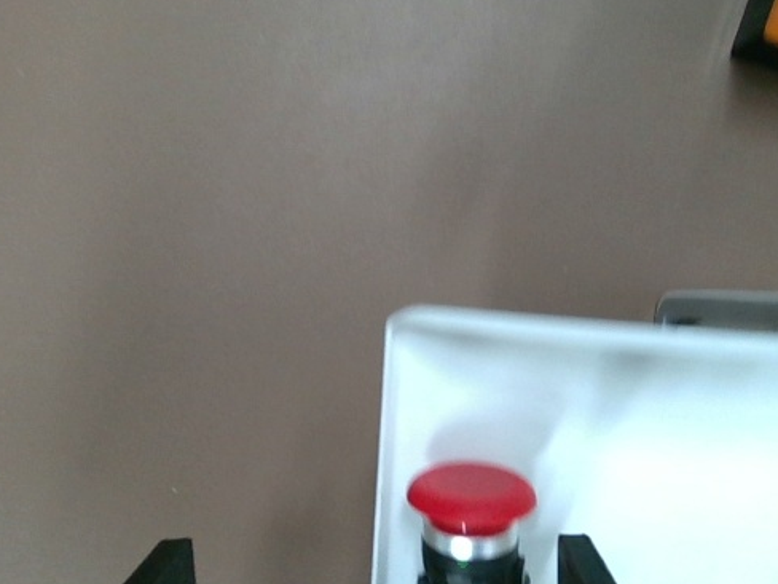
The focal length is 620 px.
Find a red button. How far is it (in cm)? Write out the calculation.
Location: (467, 497)
Edges: (408, 499), (536, 499)
Span in pixels = 536 − 408 = 128 px
Physical span ≈ 3.7 cm
Depth = focal length × physical span ÷ span in pixels = 620 × 3.7 ÷ 128 = 17.9 cm
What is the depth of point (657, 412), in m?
0.209
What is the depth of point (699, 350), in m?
0.201
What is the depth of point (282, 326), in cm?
34.7
